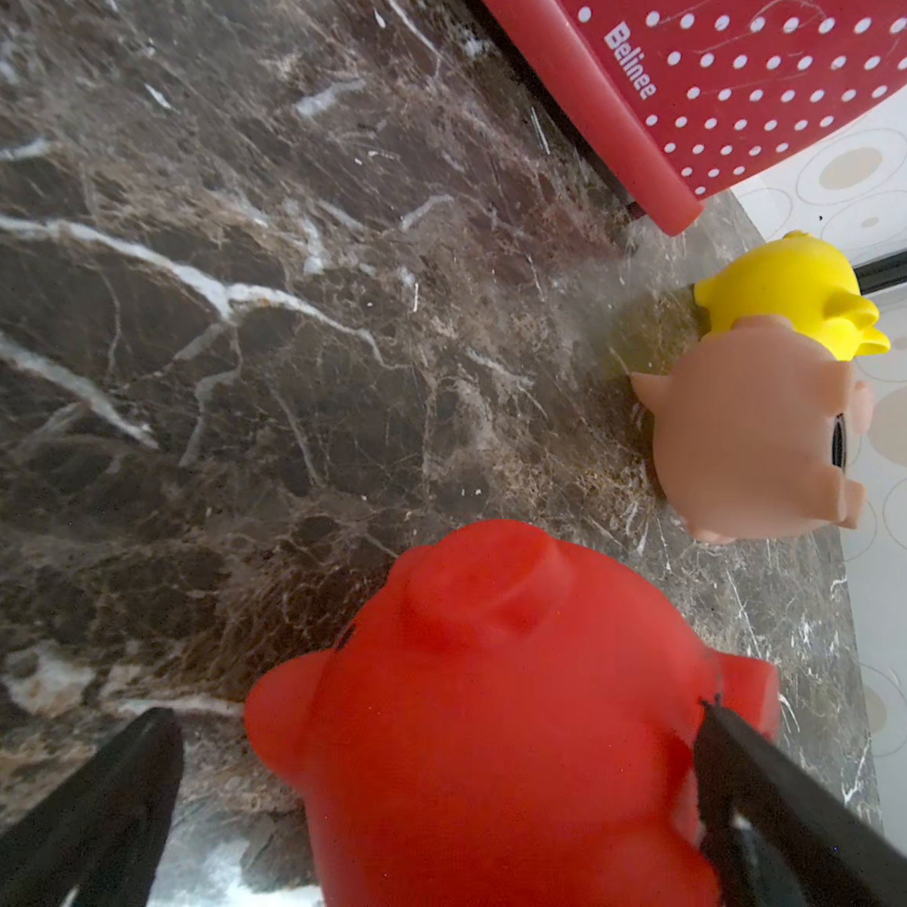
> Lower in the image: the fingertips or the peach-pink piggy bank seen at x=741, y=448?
The fingertips.
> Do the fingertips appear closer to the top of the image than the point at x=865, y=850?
Yes.
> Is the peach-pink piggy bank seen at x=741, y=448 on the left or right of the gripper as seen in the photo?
Right.
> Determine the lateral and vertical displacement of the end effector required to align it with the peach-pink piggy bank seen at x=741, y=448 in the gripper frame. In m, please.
Right by 0.161 m, then down by 0.036 m.
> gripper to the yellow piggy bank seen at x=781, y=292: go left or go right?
Right.
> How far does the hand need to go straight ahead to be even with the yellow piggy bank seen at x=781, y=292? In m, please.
0.329 m.
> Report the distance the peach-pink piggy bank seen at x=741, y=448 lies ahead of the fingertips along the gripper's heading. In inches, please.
7.0 in.
